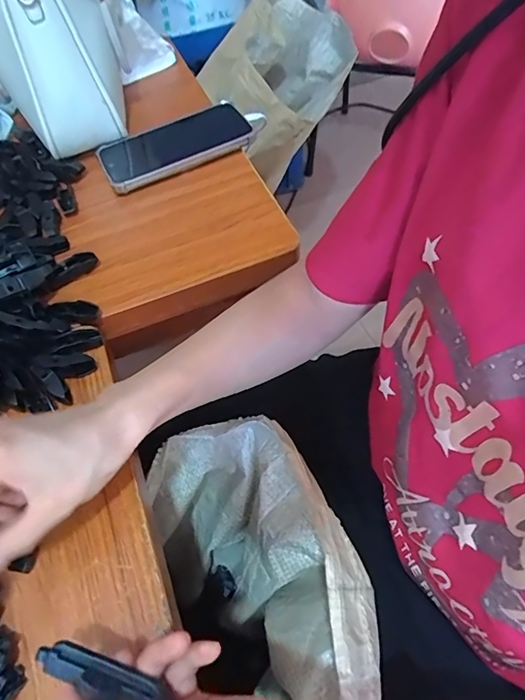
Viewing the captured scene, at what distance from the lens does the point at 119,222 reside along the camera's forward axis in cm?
48.0

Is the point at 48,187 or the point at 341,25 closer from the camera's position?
the point at 48,187

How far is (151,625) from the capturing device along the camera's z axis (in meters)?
0.263

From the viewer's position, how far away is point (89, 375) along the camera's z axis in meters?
0.370

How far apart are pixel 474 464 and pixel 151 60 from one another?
64.3 cm

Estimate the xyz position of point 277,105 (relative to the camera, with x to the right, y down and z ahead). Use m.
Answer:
(0.019, -0.371, 0.747)

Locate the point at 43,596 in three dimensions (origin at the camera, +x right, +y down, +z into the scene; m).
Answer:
(-0.142, 0.159, 0.275)

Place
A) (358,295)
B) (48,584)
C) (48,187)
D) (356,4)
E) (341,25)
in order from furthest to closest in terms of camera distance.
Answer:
(356,4), (341,25), (48,187), (358,295), (48,584)

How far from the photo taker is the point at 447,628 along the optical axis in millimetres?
347

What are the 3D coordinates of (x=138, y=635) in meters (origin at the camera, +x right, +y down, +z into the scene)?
(-0.075, 0.173, 0.260)

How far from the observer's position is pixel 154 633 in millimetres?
260

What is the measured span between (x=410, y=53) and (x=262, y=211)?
89.1cm

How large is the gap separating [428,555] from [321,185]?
1233 millimetres

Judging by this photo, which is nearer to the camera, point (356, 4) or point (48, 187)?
point (48, 187)

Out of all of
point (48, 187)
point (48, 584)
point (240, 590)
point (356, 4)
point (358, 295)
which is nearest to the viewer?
point (48, 584)

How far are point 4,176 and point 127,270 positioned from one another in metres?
0.208

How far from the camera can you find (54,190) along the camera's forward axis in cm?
50.7

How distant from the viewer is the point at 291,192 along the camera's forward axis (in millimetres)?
1384

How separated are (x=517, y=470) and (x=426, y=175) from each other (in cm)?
15.2

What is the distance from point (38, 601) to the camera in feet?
0.897

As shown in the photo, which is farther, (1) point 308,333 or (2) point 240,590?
(2) point 240,590

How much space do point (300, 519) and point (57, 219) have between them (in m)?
0.382

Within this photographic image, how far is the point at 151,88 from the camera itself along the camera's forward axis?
2.074 ft
